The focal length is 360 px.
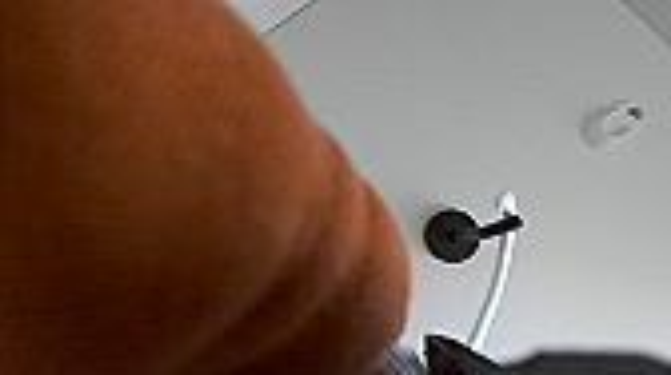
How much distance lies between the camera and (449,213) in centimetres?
32.0

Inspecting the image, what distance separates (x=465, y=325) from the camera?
32.1 centimetres

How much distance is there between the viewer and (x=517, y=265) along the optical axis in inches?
13.22
